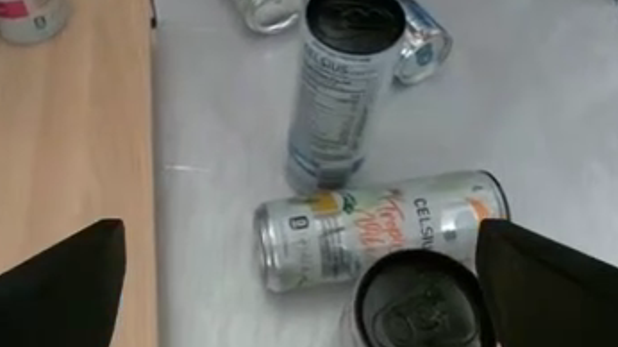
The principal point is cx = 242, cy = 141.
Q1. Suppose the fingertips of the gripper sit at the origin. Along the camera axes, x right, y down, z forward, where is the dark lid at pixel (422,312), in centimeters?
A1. (5.8, 4.5, 10.9)

